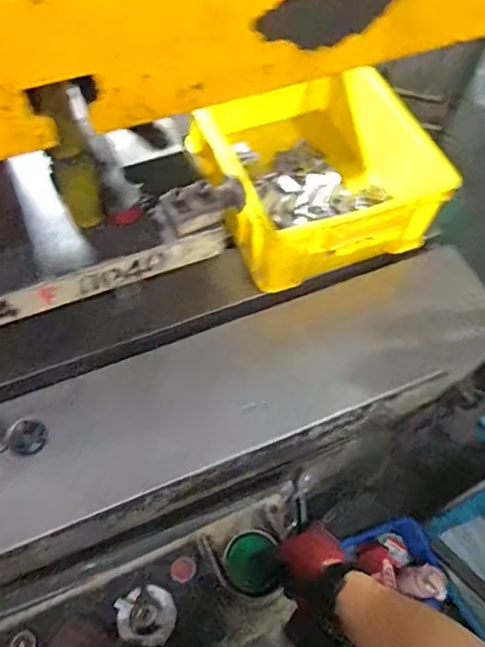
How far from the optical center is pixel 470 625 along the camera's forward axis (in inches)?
48.94

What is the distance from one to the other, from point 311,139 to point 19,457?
25.60 inches

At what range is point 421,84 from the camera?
1.874 m

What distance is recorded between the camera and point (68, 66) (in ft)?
0.895

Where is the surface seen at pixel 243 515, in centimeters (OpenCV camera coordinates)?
(0.1, 25.9, 69.5)

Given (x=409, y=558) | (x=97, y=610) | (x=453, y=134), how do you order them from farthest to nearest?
(x=453, y=134) → (x=409, y=558) → (x=97, y=610)

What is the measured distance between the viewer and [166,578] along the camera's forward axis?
64.1 centimetres

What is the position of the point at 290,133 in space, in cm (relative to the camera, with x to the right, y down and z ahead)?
(7.9, -31.4, 86.8)

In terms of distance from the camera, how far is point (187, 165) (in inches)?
25.21

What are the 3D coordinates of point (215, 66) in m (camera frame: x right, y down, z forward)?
(-0.016, -0.151, 0.308)

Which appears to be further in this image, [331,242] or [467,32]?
[331,242]

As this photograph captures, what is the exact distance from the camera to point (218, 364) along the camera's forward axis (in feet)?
2.187

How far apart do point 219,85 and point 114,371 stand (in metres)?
0.421

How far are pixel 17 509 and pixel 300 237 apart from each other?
45.1 cm

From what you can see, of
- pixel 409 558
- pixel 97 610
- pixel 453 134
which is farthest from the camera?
pixel 453 134

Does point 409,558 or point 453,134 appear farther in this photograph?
point 453,134

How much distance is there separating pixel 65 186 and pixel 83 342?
0.206 m

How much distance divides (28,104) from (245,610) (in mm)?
590

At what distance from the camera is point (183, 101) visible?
32.0 cm

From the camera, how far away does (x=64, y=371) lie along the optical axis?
651mm

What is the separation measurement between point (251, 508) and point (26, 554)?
0.281 metres

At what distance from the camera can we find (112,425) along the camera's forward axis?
63.9cm

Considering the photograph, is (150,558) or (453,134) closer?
(150,558)
